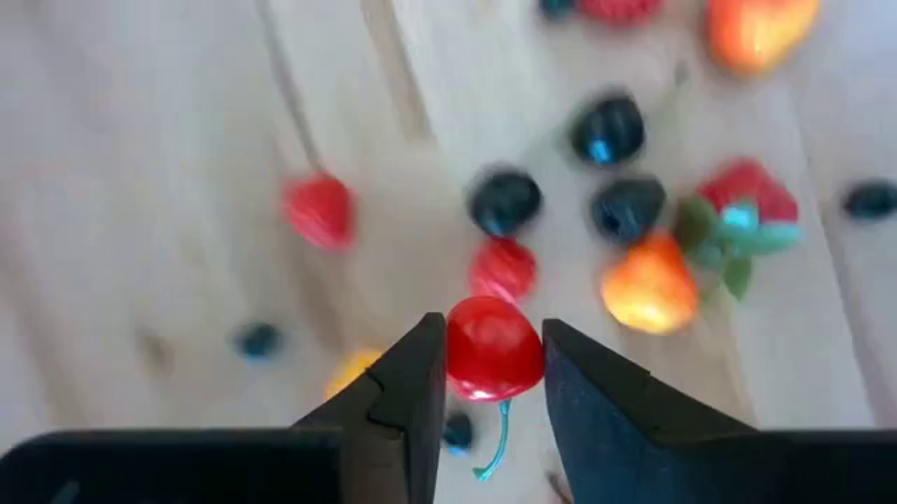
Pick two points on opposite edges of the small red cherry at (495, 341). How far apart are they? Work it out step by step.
Physical size ~ 2.4 cm
Endpoints: (495, 297), (495, 401)
Size in the image = 401 - 297 = 104 px
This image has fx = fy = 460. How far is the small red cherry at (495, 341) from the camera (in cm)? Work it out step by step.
Depth = focal length * physical size / size in the image = 460 * 2.4 / 104 = 10.6 cm
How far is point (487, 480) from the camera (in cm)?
17.6
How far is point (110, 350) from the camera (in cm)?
17.1
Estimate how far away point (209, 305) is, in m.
0.17
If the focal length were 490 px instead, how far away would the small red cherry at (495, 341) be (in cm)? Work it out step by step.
Depth = focal length * physical size / size in the image = 490 * 2.4 / 104 = 11.3 cm
